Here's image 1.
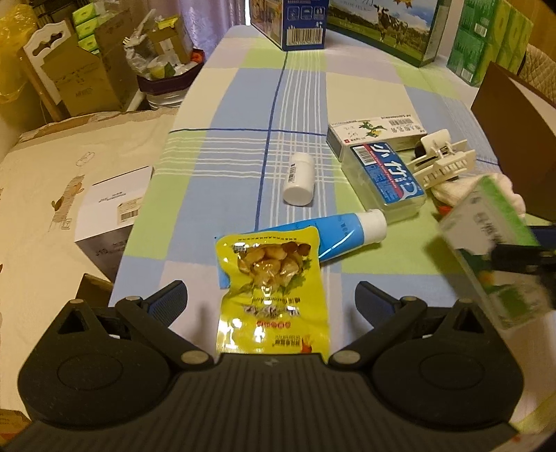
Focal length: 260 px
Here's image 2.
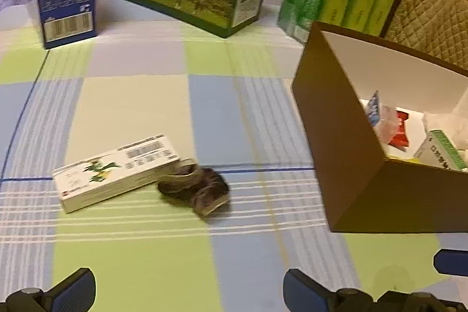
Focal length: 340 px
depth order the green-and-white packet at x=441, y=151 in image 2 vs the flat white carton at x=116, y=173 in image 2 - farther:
green-and-white packet
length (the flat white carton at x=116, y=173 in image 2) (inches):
5
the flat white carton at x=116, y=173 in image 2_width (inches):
2
